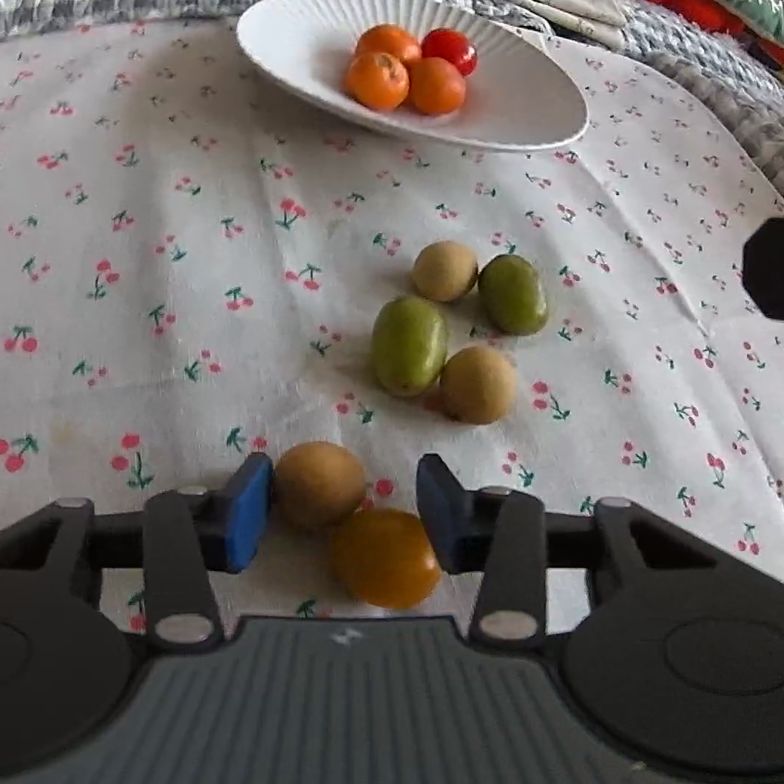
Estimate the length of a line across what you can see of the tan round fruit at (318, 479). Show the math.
Physical size ~ 2.7 cm
Edge pixels: (315, 441), (324, 531)
Size in the image = sqrt((324 - 315)**2 + (531 - 441)**2) = 90 px
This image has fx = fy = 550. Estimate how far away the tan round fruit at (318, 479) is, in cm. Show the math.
Distance from the camera = focal length * physical size / size in the image = 550 * 2.7 / 90 = 16.5 cm
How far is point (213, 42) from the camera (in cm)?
33.3
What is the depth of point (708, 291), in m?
0.275
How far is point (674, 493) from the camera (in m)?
0.189
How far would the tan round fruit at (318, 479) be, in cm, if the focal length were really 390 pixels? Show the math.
Distance from the camera = focal length * physical size / size in the image = 390 * 2.7 / 90 = 11.7 cm
